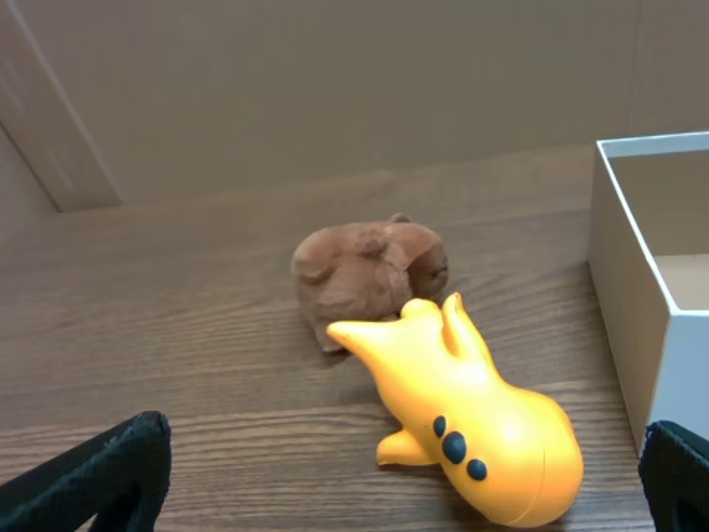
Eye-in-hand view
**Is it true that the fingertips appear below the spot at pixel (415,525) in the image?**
no

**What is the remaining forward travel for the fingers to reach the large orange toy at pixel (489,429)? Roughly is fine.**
roughly 8 cm

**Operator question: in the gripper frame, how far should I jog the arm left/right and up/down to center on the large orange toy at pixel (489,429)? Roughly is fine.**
3 cm right and 8 cm down

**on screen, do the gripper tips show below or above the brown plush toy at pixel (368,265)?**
below

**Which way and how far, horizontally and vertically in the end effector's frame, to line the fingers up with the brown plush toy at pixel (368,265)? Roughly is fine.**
3 cm left and 7 cm down

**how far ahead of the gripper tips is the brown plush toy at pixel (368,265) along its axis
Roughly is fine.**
roughly 22 cm

